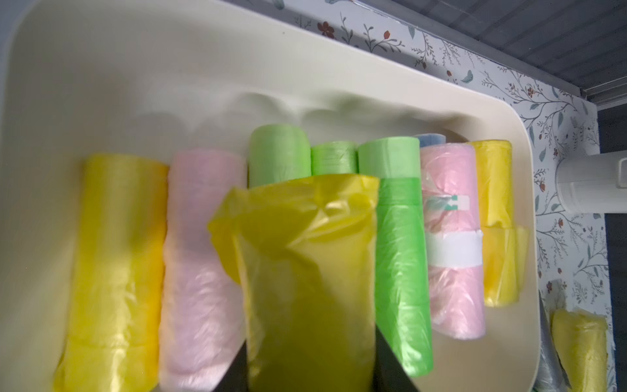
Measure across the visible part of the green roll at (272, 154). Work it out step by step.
Physical size ≈ 4.4 cm
Edge pixels: (248, 156), (310, 153)
Size in the image = sqrt((310 - 248)^2 + (156 - 153)^2) = 62 px
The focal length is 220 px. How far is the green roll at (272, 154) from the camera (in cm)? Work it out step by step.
Distance = focal length * physical size / size in the image = 220 * 4.4 / 62 = 15.6 cm
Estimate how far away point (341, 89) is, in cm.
18.4
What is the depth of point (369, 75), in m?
0.167
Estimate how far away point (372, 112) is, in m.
0.220
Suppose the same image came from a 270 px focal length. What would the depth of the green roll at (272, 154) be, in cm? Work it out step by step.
Distance = focal length * physical size / size in the image = 270 * 4.4 / 62 = 19.2 cm
